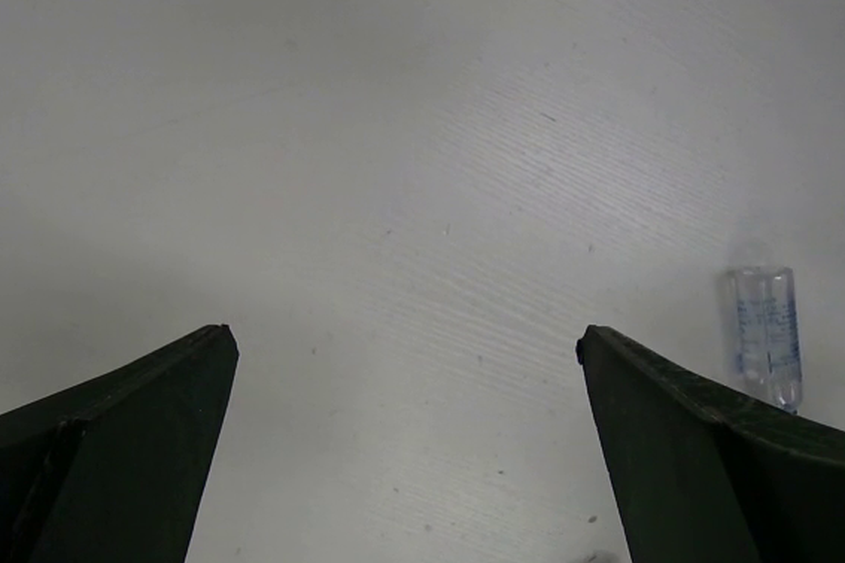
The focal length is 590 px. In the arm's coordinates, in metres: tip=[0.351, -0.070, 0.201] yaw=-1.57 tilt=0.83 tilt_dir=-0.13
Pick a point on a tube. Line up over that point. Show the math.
Tube: pixel (766, 335)
Going straight down, the gripper lands at: (373, 280)
Gap right in the image ≈ 0.235 m
Gap up in the image ≈ -0.035 m
Image right, in the arm's axes = (cos(yaw), sin(yaw)) = (cos(-1.57), sin(-1.57)) = (0.001, -1.000)
Image up, in the arm's axes = (-sin(yaw), cos(yaw)) = (1.000, 0.001)
Move = gap right × image right + gap up × image up = 0.235 × (0.001, -1.000) + (-0.035) × (1.000, 0.001) = (-0.035, -0.235) m
Goal = tip + move = (0.351, -0.070) + (-0.035, -0.235) = (0.316, -0.305) m
Distance to move = √((-0.035)² + (-0.235)²) = 0.238 m
Lined up to begin with (within 0.02 m)? 0.238 ≥ 0.02, so no
